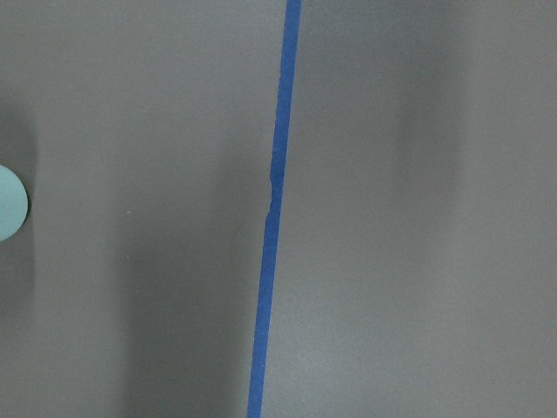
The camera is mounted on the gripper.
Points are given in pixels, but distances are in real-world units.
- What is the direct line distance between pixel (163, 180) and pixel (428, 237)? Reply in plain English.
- Close to 0.190 m.
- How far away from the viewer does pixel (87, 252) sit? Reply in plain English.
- I'd say 0.293 m.
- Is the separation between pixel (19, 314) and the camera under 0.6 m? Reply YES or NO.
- YES
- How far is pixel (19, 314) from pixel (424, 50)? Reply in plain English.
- Somewhere around 0.347 m.
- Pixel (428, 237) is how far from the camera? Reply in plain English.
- It's about 0.277 m away.
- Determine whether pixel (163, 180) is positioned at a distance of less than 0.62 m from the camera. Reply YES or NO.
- YES
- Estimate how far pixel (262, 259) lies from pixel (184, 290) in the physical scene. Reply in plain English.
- approx 0.062 m
